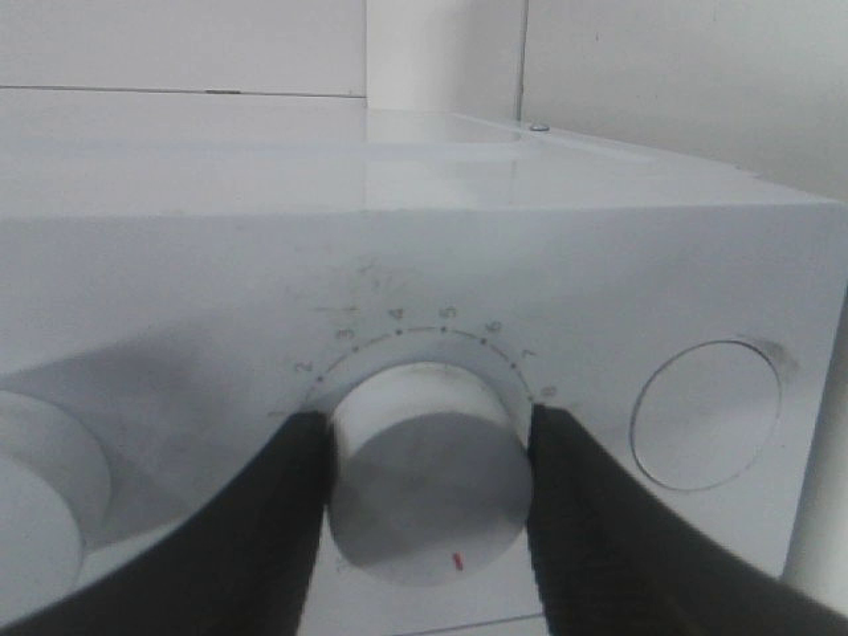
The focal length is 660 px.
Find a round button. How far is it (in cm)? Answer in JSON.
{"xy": [708, 410], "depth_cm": 13.6}
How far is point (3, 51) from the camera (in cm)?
70.2
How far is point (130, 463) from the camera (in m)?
0.12
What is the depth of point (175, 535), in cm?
7.9
